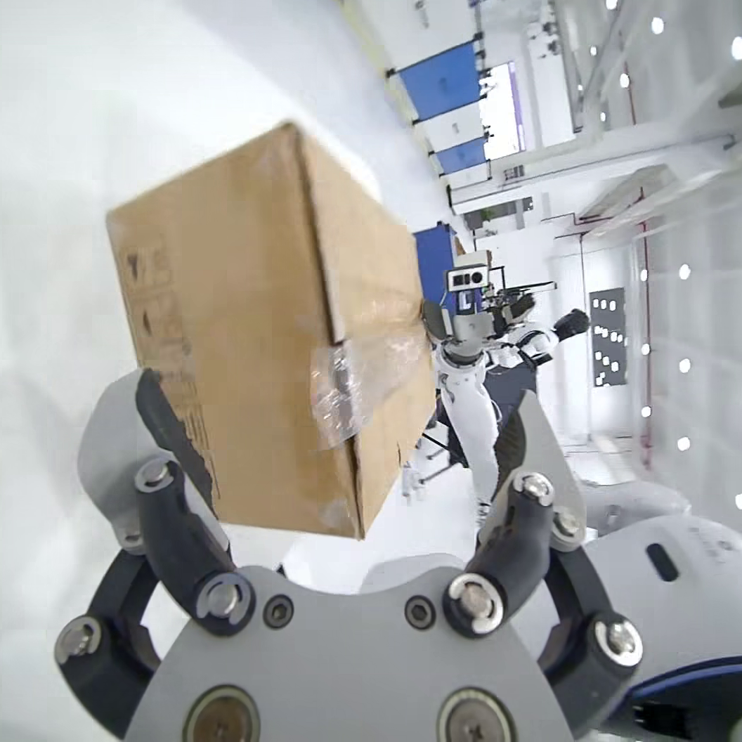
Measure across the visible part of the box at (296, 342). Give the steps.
Physical size ≈ 23.8 cm
Opposite edges: (206, 162), (380, 508)
Apparent size = √((380 - 206)² + (508 - 162)²) = 387 px
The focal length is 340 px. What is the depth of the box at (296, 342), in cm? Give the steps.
Distance from the camera = focal length × physical size / apparent size = 340 × 23.8 / 387 = 20.9 cm
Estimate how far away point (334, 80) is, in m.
2.493
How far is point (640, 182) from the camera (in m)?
5.165
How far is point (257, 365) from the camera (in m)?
0.199
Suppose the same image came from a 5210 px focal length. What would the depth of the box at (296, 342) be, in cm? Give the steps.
Distance from the camera = focal length × physical size / apparent size = 5210 × 23.8 / 387 = 320.4 cm
